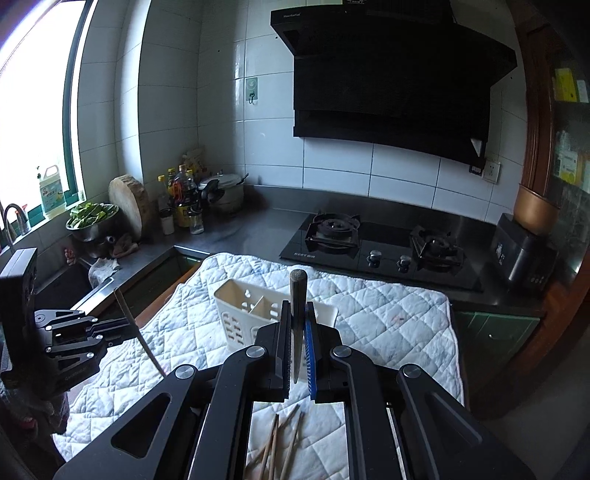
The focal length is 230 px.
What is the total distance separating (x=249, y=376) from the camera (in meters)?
0.064

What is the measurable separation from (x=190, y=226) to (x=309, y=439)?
90.0 cm

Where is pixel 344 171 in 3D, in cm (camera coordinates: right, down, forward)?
(23.5, -37.6, 99.9)

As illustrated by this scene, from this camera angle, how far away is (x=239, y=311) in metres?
0.316

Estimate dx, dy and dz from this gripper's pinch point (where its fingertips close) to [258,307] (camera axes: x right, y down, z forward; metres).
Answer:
(-0.060, 0.055, 0.236)

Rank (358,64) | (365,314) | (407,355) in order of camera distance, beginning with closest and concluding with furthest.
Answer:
(407,355) → (365,314) → (358,64)

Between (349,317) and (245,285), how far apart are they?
0.255 meters

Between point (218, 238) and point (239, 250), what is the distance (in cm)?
13.8

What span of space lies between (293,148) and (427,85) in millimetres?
700

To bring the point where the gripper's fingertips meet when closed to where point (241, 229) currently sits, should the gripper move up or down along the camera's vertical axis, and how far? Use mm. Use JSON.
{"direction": "up", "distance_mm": 128}

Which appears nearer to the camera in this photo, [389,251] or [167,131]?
[389,251]

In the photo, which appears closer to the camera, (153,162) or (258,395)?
(258,395)

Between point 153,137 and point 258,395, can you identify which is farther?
point 153,137

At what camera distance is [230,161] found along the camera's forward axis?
1.150 meters

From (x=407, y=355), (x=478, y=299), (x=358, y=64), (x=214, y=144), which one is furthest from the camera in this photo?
(x=214, y=144)

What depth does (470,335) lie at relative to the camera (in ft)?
1.887

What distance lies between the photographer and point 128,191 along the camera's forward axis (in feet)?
2.302

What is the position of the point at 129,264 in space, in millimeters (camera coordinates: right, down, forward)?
(-619, 50, 690)

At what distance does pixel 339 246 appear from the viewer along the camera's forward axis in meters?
0.822

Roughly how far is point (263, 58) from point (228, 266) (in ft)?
3.336

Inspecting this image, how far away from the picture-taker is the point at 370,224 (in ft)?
3.322

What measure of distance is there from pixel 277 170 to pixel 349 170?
36.1 centimetres

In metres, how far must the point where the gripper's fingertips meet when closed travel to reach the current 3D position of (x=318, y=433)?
0.281

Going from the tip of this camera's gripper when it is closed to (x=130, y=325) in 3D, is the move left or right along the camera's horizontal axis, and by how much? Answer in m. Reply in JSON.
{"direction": "left", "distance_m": 0.169}

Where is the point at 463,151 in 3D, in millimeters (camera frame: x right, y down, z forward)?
(729, -430, 703)

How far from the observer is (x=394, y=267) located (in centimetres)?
71.0

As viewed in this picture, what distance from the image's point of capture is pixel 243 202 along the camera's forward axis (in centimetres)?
113.3
